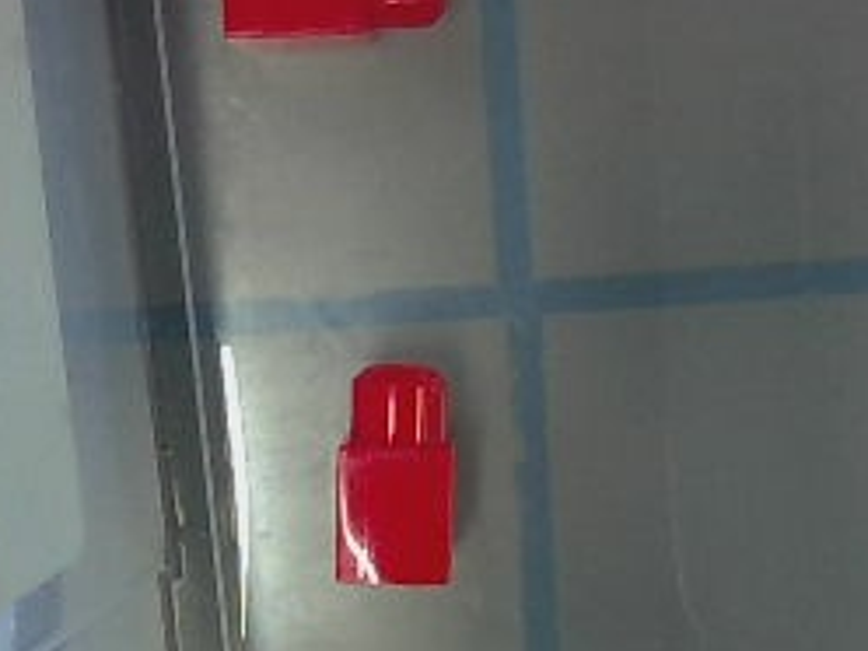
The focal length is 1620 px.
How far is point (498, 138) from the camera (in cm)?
45.0
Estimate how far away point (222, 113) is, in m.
0.452
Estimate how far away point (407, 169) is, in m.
0.452
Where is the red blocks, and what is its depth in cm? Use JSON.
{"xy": [400, 474], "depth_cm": 43.1}
